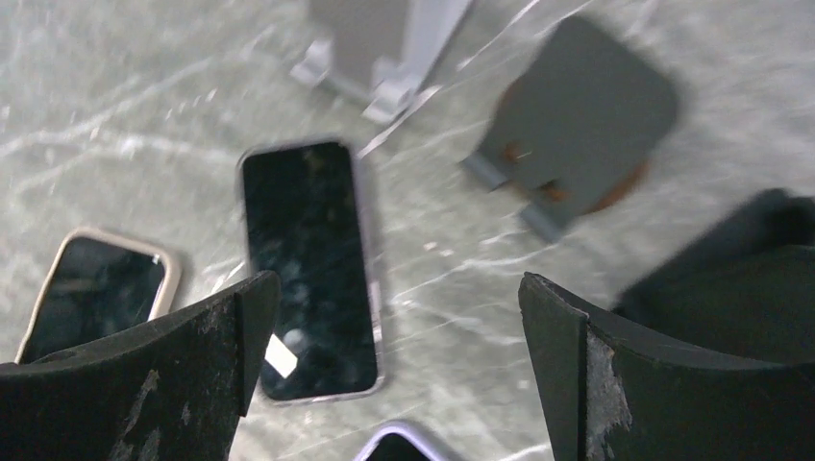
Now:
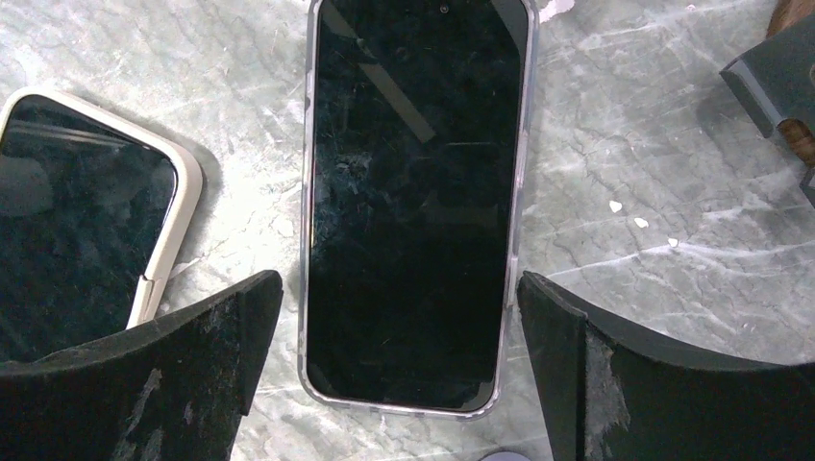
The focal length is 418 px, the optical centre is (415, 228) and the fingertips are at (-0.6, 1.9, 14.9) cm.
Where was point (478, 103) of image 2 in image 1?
[334, 200]
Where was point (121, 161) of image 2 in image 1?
[130, 266]
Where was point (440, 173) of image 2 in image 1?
[321, 243]
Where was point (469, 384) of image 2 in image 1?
[359, 374]
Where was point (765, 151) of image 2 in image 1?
[506, 199]
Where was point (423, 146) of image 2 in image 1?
[309, 229]
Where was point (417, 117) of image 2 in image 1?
[303, 214]
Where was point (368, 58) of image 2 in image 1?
[271, 187]
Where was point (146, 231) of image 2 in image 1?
[145, 306]
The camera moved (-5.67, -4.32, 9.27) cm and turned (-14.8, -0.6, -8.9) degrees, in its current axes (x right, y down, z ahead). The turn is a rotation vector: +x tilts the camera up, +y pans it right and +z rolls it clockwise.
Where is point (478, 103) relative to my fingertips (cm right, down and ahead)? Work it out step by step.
Match in image 1: (334, 200)
Lens distortion: small
Without the rotation = (334, 200) rotated by (14.8, 0.6, 8.9) degrees = (348, 75)
Parallax in x = 348 - 478 = -130 px
Pixels from centre = 348 - 415 = -67 px
Depth = (focal length × move right - pixels from centre × move ahead) / parallax = (418 × (-5.67) - (-67) × 9.27) / (-130) = (-2370.06 - (-621.09)) / (-130) = -1748.97 / (-130) = 13.5 cm
Right of the camera = (x - centre x) × depth / focal length = (478 - 415) × 13.5 / 418 = 2.0 cm
Down from the camera = (y - centre y) × depth / focal length = (103 - 228) × 13.5 / 418 = -4.0 cm
From the fingertips = (right, down, depth) - fingertips = (2.0, -4.0, 13.5) - (-0.6, 1.9, 14.9) = (2.6, -5.9, -1.4) cm
Is that point where the fingertips would close? no
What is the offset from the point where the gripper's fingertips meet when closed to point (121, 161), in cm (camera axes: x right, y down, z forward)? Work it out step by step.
Match in image 1: (130, 266)
Lens distortion: small
Without the rotation = (130, 266) rotated by (14.8, 0.6, 8.9) degrees = (136, 112)
Parallax in y = 112 - 161 = -49 px
Pixels from centre = 112 - 228 = -116 px
Depth = (focal length × move down - pixels from centre × move ahead) / parallax = (418 × (-4.32) - (-116) × 9.27) / (-49) = (-1805.76 - (-1075.32)) / (-49) = -730.44 / (-49) = 14.9 cm
Right of the camera = (x - centre x) × depth / focal length = (121 - 415) × 14.9 / 418 = -10.5 cm
Down from the camera = (y - centre y) × depth / focal length = (161 - 228) × 14.9 / 418 = -2.4 cm
From the fingertips = (right, down, depth) - fingertips = (-10.5, -2.4, 14.9) - (-0.6, 1.9, 14.9) = (-9.9, -4.3, 0.0) cm
Is that point where the fingertips would close? no
